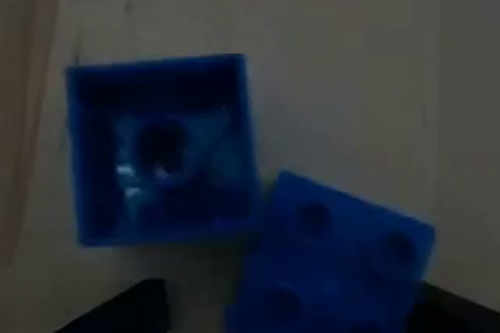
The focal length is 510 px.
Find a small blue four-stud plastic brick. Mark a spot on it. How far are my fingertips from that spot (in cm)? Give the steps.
Where the fingertips would meet: at (291, 299), depth ≈ 10.9 cm
Small blue four-stud plastic brick: at (337, 259), depth ≈ 9.2 cm
Ahead = object depth - fingertip depth = 9.2 - 10.9 = -1.7 cm
Right of the fingertips ≈ 0.7 cm
Down from the fingertips ≈ -1.0 cm
Total distance = sqrt(ahead^2 + right^2 + down^2) = sqrt((-1.7)^2 + 0.7^2 + (-1.0)^2) = 2.1 cm
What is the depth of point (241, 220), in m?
0.09
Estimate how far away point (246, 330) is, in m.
0.09
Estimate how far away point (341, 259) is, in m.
0.09
